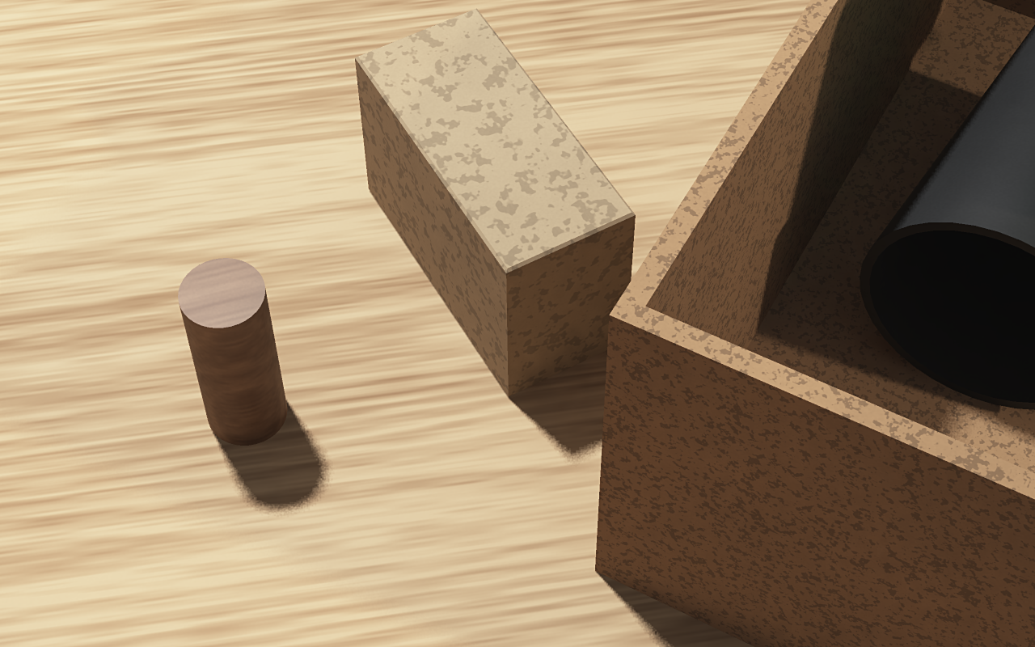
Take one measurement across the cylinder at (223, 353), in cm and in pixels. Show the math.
Actual size: about 2.2 cm
Opposite edges: (193, 360), (275, 343)
Apparent size = sqrt((275 - 193)^2 + (360 - 343)^2) = 84 px
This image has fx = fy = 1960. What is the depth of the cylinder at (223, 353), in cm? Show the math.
Depth = focal length * actual size / apparent size = 1960 * 2.2 / 84 = 51.3 cm
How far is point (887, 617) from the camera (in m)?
0.478
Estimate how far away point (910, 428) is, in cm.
42.2
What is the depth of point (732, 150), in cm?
46.9
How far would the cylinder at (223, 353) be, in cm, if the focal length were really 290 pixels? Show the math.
Depth = focal length * actual size / apparent size = 290 * 2.2 / 84 = 7.6 cm
